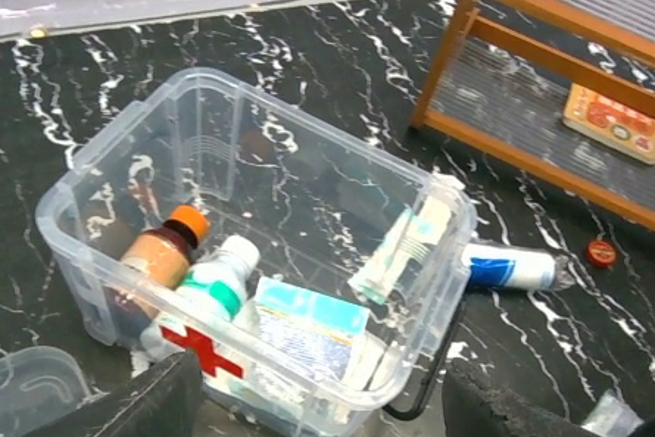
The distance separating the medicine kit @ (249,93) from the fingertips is 27.4 cm.
